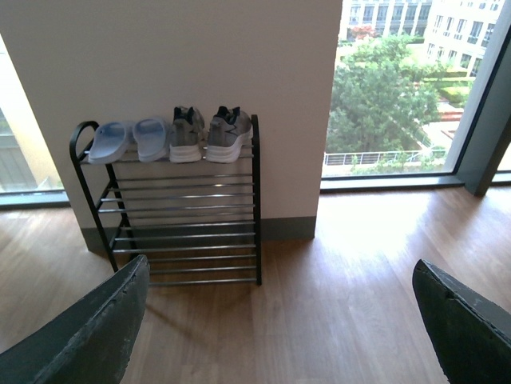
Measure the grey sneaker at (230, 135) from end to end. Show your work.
True size ≈ 14.3 cm
Opposite edges: (227, 162), (233, 109)
Size in the image = sqrt((233 - 227)^2 + (162 - 109)^2) = 53 px
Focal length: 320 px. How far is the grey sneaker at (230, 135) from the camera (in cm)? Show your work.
Depth = focal length * true size / size in the image = 320 * 14.3 / 53 = 86.3 cm
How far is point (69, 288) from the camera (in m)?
1.06
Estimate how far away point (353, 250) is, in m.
1.21
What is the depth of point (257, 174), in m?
0.89
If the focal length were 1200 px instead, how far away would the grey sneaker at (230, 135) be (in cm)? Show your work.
Depth = focal length * true size / size in the image = 1200 * 14.3 / 53 = 323.8 cm
